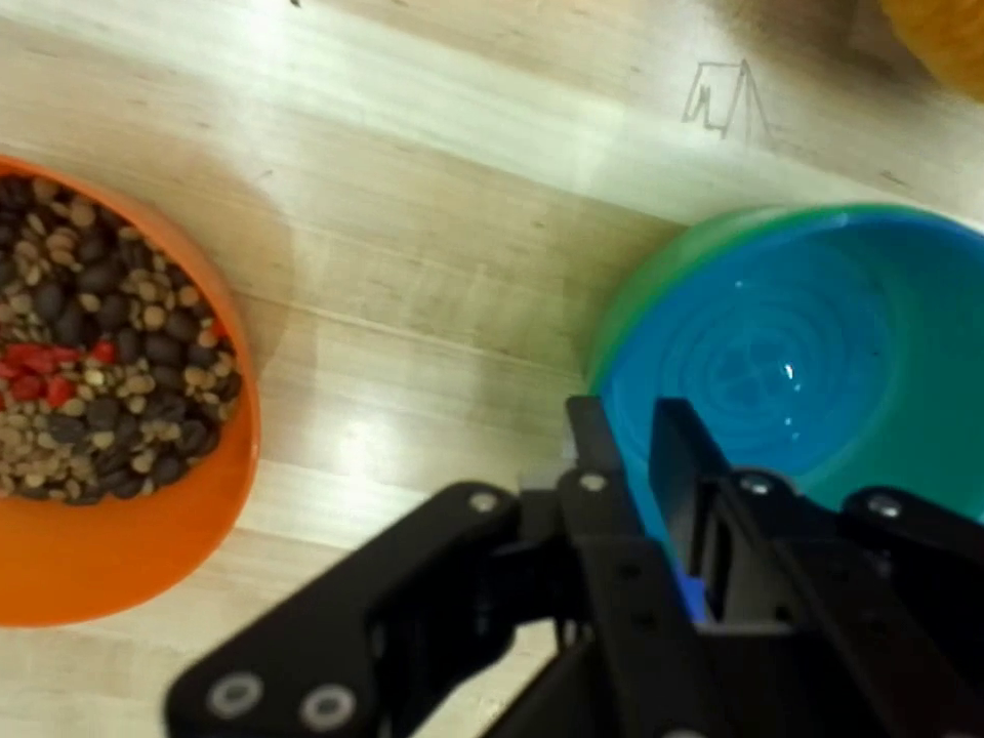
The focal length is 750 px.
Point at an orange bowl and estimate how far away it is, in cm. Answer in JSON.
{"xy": [47, 565], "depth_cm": 20.4}
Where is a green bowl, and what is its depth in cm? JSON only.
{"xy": [846, 338], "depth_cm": 22.9}
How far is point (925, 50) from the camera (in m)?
0.17
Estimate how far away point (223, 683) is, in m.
0.08
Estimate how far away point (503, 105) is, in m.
0.20
